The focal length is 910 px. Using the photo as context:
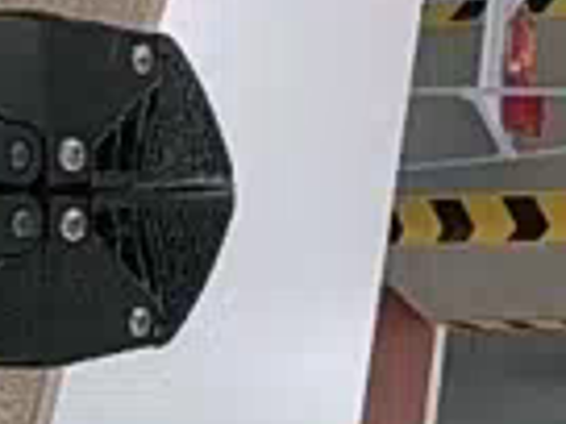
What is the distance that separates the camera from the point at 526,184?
2.178 meters

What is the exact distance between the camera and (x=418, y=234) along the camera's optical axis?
7.602 feet

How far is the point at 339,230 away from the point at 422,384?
264.8 cm

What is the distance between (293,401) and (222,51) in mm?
163

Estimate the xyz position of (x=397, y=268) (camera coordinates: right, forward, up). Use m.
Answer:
(0.323, 2.553, -0.158)

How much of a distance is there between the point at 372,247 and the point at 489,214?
176.4cm

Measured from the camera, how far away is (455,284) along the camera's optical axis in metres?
2.590

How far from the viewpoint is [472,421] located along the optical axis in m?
3.547

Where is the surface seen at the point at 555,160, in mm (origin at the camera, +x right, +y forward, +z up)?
(667, 2160, 128)

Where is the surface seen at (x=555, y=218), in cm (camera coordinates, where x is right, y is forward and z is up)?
(65.8, 213.5, -1.7)

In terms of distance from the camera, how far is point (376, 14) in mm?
533

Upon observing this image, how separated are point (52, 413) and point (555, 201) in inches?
78.48

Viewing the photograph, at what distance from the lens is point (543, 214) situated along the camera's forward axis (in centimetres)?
215.0

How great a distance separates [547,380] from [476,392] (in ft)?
4.395

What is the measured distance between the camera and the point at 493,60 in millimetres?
1980

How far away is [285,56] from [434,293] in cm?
231.4

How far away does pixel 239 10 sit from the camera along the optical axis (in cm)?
40.9

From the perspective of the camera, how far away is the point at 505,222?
2198mm
